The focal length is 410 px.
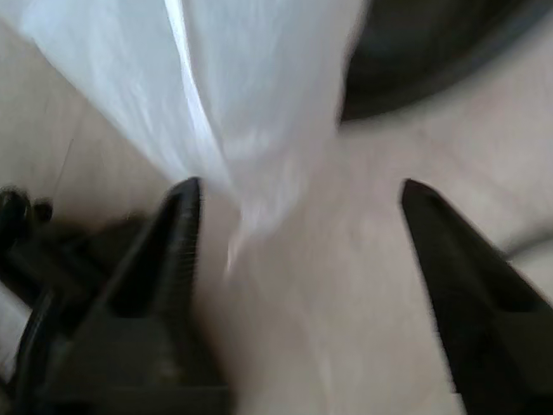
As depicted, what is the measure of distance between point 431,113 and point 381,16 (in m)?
0.11

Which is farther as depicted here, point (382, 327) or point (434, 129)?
point (382, 327)

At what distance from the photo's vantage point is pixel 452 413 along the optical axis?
49.2 cm

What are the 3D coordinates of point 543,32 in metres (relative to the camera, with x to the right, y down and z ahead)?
(0.240, -0.158, 0.365)

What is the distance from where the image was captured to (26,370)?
0.35 m

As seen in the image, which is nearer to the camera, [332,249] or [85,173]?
[332,249]

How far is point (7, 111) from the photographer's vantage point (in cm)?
63.6

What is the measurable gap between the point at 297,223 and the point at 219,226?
110 millimetres

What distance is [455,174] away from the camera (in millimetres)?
425

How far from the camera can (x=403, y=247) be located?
464 millimetres

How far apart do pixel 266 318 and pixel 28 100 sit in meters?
0.49

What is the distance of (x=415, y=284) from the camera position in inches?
18.54

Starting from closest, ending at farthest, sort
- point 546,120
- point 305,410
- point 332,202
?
point 546,120, point 332,202, point 305,410

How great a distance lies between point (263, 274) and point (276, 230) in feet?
0.22

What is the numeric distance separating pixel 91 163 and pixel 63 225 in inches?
4.92

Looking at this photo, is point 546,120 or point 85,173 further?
point 85,173

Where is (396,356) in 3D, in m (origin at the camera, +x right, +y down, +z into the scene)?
(0.147, 0.184, 0.500)

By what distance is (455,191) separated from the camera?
1.411 ft

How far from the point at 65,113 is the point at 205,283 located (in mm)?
327

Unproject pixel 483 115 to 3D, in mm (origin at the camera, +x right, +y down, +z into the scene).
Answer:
(203, -91, 401)

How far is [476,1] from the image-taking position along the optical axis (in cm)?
36.6

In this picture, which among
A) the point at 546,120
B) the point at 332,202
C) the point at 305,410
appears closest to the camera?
the point at 546,120

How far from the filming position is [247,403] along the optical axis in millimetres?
605
